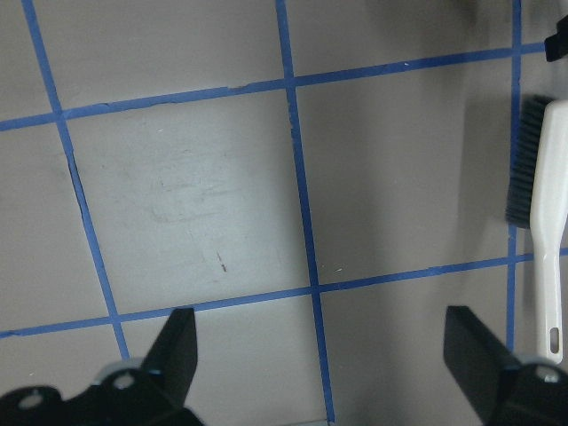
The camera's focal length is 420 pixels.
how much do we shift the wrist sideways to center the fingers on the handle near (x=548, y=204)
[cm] Right by 24.6 centimeters.
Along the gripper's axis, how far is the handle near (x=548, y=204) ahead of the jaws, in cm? 27.4 centimeters.
